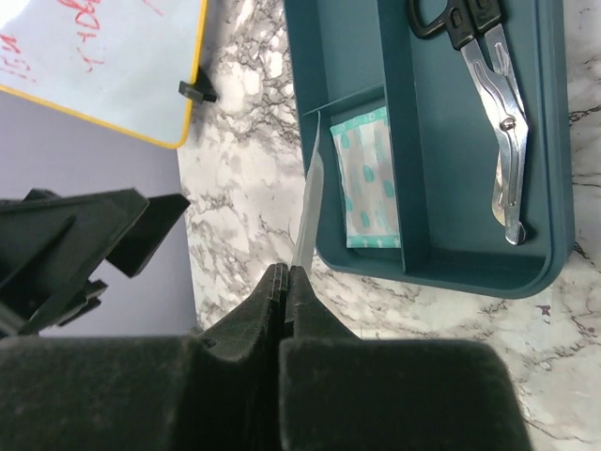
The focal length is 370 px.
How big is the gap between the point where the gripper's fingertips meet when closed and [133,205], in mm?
97

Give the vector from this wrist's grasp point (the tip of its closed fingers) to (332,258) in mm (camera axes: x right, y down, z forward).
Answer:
(26, 2, 109)

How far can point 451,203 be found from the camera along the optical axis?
200mm

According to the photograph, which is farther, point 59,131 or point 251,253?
point 59,131

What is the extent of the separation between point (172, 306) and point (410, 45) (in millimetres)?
575

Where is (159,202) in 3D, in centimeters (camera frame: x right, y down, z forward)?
(-11.1, -2.0, 28.2)

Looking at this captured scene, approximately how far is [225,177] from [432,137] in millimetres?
282

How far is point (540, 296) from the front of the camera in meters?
0.172

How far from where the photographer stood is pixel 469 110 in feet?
0.601

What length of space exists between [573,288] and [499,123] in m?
0.081

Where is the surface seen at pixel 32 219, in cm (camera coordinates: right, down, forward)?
(-13.6, -0.4, 18.2)

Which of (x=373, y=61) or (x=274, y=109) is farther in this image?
(x=274, y=109)

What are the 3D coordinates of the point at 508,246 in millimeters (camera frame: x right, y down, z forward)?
(100, 9, 179)

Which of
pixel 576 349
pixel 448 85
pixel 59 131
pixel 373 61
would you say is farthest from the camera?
pixel 59 131

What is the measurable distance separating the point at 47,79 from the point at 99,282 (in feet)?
0.974

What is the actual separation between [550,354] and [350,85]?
7.54 inches

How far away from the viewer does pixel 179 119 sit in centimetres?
43.8

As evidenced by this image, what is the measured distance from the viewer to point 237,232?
0.434 m

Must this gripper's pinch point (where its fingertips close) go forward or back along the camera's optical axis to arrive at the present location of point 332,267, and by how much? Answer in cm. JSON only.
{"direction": "forward", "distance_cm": 10.3}

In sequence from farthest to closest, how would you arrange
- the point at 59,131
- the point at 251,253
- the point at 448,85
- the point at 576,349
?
the point at 59,131 → the point at 251,253 → the point at 448,85 → the point at 576,349

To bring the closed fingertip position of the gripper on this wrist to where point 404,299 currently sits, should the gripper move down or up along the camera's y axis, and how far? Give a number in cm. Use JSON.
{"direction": "down", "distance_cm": 2.7}

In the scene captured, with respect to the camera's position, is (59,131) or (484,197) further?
(59,131)

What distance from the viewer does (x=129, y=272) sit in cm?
28.4

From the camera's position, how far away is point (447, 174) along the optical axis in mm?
199

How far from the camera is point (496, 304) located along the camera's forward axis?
19.1 centimetres

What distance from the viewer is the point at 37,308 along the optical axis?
0.178 meters

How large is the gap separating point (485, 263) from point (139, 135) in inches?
16.72
